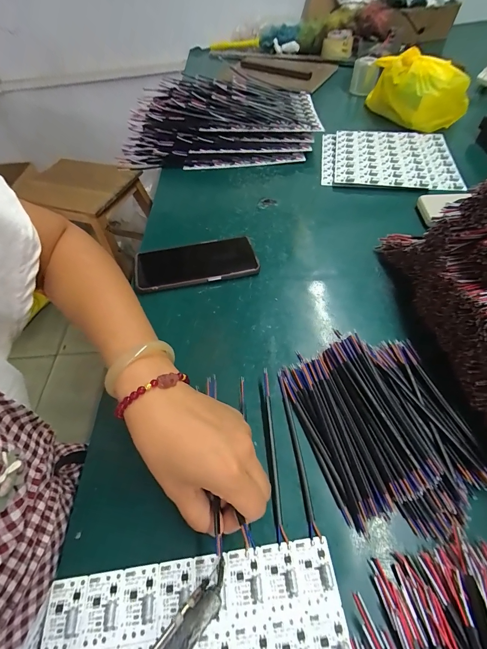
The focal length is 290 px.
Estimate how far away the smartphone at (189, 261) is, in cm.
41.0
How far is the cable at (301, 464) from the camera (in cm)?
26.9
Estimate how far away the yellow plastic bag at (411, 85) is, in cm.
60.6
